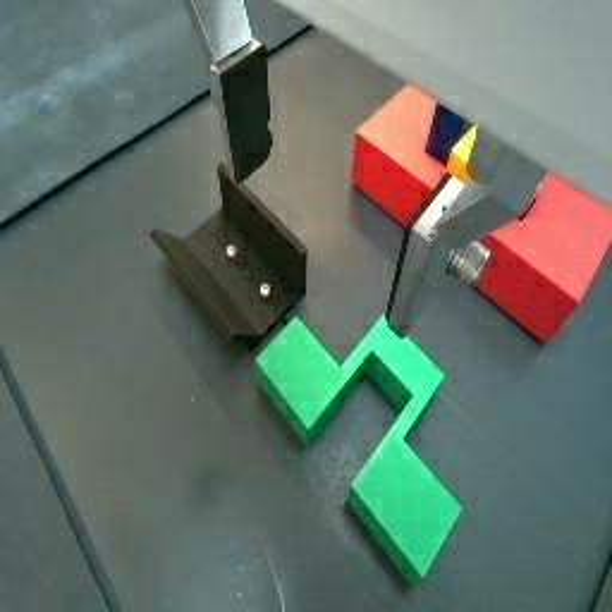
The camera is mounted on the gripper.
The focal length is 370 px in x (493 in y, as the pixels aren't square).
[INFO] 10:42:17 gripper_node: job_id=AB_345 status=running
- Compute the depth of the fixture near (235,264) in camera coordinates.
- 36.5cm.
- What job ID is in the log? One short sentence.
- The job ID is AB_345.
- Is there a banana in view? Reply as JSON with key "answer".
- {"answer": "no"}
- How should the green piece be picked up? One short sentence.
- Grip it across a pair of its flat, opposite sides and lift it straight up.
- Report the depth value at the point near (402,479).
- 25.5cm.
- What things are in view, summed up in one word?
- Parts
